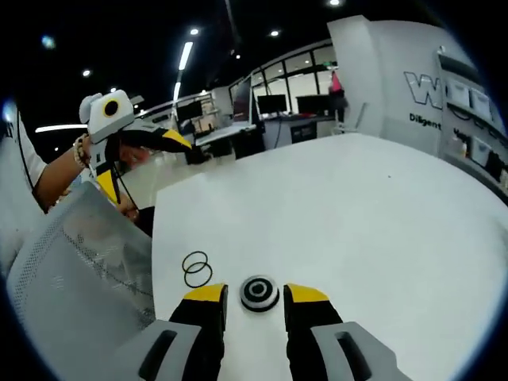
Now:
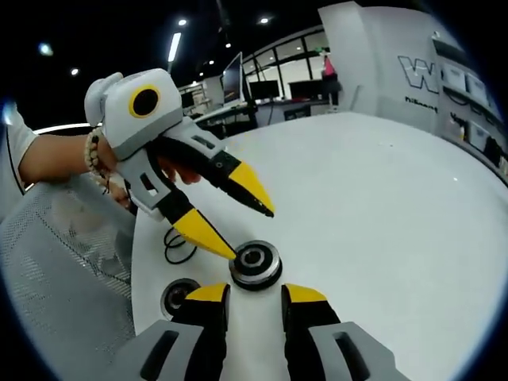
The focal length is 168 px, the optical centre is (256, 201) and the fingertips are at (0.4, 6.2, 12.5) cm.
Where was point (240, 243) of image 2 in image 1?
[247, 272]
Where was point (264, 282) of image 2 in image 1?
[266, 307]
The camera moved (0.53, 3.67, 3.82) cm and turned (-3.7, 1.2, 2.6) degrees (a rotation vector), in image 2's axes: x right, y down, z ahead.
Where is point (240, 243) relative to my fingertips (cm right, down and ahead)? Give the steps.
In image 1: (247, 272)
Lens distortion: too large to triangulate
Depth ≈ 16.8 cm
Right of the camera = (x - centre x) × depth / focal length = (240 - 256) × 16.8 / 168 = -1.6 cm
Down from the camera = (y - centre y) × depth / focal length = (243 - 201) × 16.8 / 168 = 4.2 cm
From the fingertips = (right, down, depth) - fingertips = (-1.6, 4.2, 16.8) - (0.4, 6.2, 12.5) = (-2.0, -2.0, 4.3) cm
Would the fingertips close on that exact spot? no
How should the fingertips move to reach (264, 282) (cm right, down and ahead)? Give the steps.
In image 1: (266, 307)
Lens distortion: too large to triangulate
Depth ≈ 11.4 cm
Right of the camera ≈ 0.6 cm
Down from the camera ≈ 6.0 cm
From the fingertips = (right, down, depth) - fingertips = (0.6, 6.0, 11.4) - (0.4, 6.2, 12.5) = (0.2, -0.2, -1.1) cm
Would the fingertips close on that exact spot? yes
